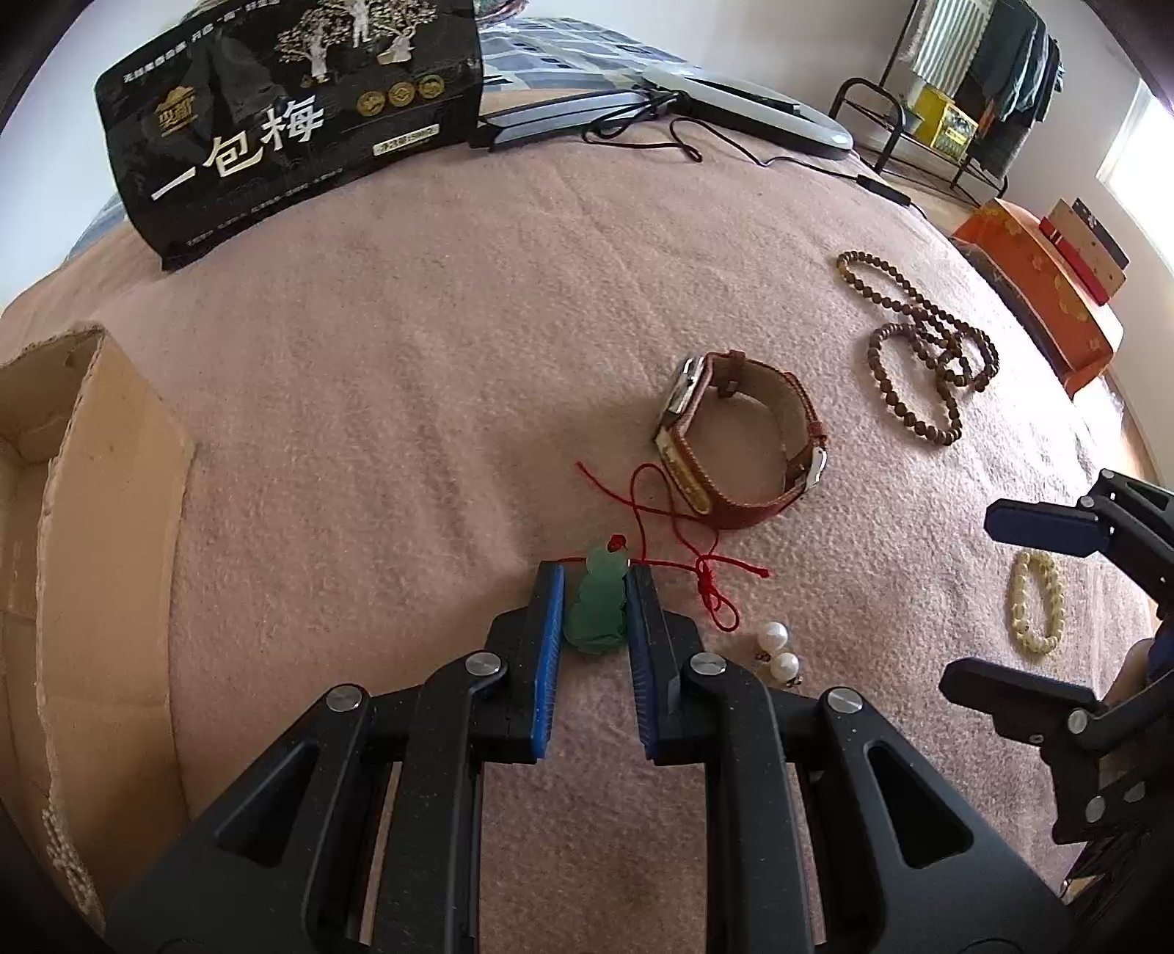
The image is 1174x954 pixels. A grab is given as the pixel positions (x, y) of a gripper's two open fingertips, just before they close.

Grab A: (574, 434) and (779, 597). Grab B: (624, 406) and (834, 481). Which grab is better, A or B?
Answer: B

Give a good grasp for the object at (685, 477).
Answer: [[642, 371], [824, 514]]

